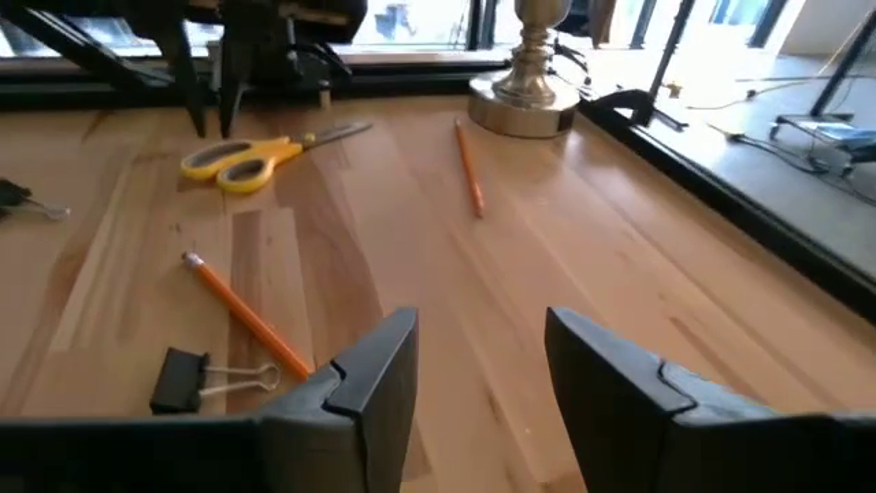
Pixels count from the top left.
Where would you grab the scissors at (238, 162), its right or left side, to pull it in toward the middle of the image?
right
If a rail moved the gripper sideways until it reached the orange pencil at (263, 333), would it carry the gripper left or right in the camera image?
left
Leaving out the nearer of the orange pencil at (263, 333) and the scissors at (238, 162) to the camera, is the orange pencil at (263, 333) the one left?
no
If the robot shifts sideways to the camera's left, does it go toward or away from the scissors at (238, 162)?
toward
